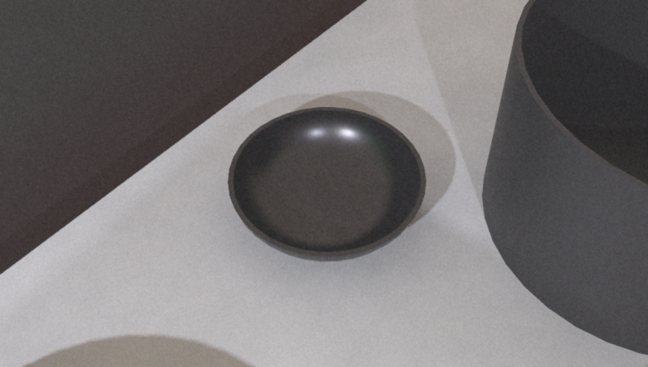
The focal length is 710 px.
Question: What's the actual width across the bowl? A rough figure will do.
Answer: 0.11 m

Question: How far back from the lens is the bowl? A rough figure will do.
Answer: 0.44 m

